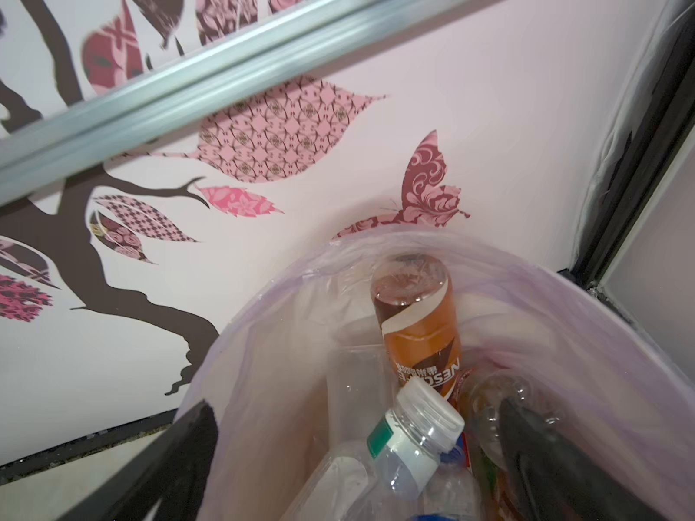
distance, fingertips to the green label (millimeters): 103
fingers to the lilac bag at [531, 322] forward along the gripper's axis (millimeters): 92
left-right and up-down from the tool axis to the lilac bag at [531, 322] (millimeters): 121 right / 44 down
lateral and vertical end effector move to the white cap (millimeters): 48 right / 72 down
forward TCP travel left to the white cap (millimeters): 47
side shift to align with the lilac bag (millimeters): 121 right
